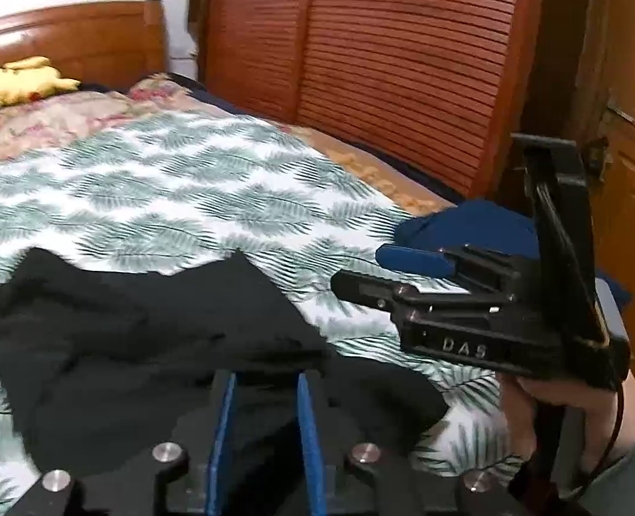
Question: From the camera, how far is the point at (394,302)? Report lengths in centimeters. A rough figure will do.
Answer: Close to 19 centimeters.

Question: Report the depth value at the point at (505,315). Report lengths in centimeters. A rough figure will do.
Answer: Estimated at 16 centimeters.

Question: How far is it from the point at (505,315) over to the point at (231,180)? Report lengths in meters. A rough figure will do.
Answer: About 0.63 meters, straight-line.

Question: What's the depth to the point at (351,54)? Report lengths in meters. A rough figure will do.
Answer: Looks like 0.93 meters.

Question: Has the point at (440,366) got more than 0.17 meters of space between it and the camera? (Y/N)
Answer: Y

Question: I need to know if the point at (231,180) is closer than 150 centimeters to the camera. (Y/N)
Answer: Y

